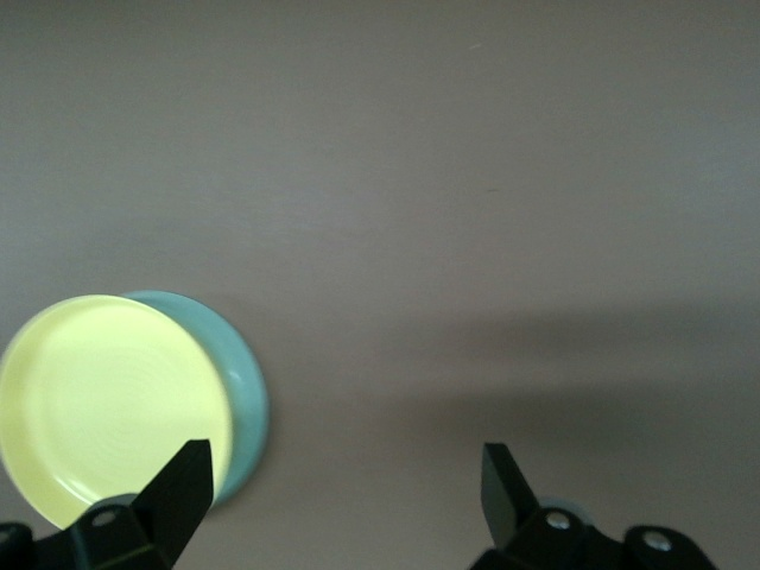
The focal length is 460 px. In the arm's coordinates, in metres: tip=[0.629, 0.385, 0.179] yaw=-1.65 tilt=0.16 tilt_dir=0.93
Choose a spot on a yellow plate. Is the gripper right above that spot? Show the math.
Yellow plate: at (109, 385)
Going straight down, the gripper lands at: (399, 359)
Gap right in the image ≈ -0.214 m
Gap up in the image ≈ -0.016 m
Image right, in the arm's axes = (cos(yaw), sin(yaw)) = (cos(-1.65), sin(-1.65)) = (-0.079, -0.997)
Image up, in the arm's axes = (-sin(yaw), cos(yaw)) = (0.997, -0.079)
Move = gap right · image right + gap up · image up = -0.214 · (-0.079, -0.997) + (-0.016) · (0.997, -0.079) = (0.001, 0.215) m
Goal = tip + move = (0.629, 0.385) + (0.001, 0.215) = (0.630, 0.600) m
Distance to move = √(0.001² + 0.215²) = 0.215 m
Lined up (within 0.02 m)? 0.215 ≥ 0.02, so no
